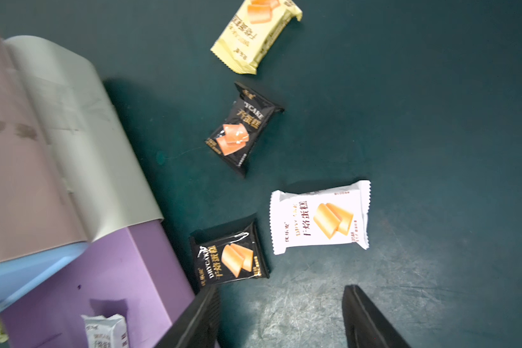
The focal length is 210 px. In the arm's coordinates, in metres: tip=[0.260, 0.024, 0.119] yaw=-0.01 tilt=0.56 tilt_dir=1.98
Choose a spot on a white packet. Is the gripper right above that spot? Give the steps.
White packet: pixel (319, 217)
Going straight down, the gripper lands at: (305, 247)
Gap right in the image ≈ 0.013 m
Gap up in the image ≈ 0.026 m
Image right, in the arm's axes = (cos(yaw), sin(yaw)) = (cos(-0.01), sin(-0.01)) = (1.000, -0.010)
Image up, in the arm's axes = (-sin(yaw), cos(yaw)) = (0.010, 1.000)
Move = gap right × image right + gap up × image up = 0.013 × (1.000, -0.010) + 0.026 × (0.010, 1.000) = (0.013, 0.026) m
Goal = tip + move = (0.260, 0.024) + (0.013, 0.026) = (0.273, 0.050) m
Length of the move = √(0.013² + 0.026²) = 0.029 m
Lined up (within 0.02 m)? 0.029 ≥ 0.02, so no
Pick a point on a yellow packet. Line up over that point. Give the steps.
Yellow packet: pixel (254, 32)
Going straight down, the gripper lands at: (305, 247)
Gap right in the image ≈ -0.045 m
Gap up in the image ≈ 0.187 m
Image right, in the arm's axes = (cos(yaw), sin(yaw)) = (cos(-0.01), sin(-0.01)) = (1.000, -0.010)
Image up, in the arm's axes = (-sin(yaw), cos(yaw)) = (0.010, 1.000)
Move = gap right × image right + gap up × image up = -0.045 × (1.000, -0.010) + 0.187 × (0.010, 1.000) = (-0.043, 0.187) m
Goal = tip + move = (0.260, 0.024) + (-0.043, 0.187) = (0.217, 0.211) m
Length of the move = √((-0.043)² + 0.187²) = 0.192 m
Already lined up (within 0.02 m)? 0.192 ≥ 0.02, so no
